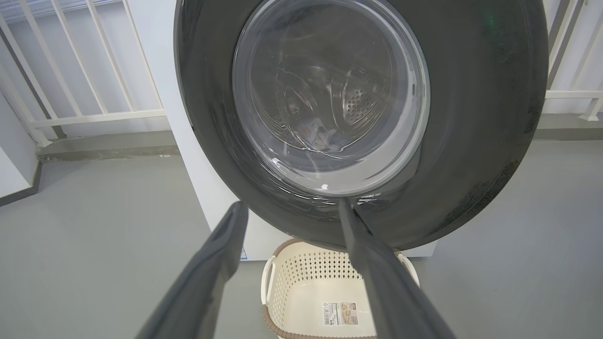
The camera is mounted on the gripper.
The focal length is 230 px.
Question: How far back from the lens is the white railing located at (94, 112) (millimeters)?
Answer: That's 1222 mm.

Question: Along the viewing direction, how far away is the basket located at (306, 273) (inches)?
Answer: The basket located at (306, 273) sits about 22 in away.

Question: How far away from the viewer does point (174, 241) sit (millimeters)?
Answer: It's about 703 mm away.

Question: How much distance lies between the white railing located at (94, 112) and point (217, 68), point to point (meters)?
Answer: That's roughly 1.34 m.

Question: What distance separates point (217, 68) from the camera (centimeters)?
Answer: Close to 35 cm.

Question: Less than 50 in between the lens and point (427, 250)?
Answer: Yes

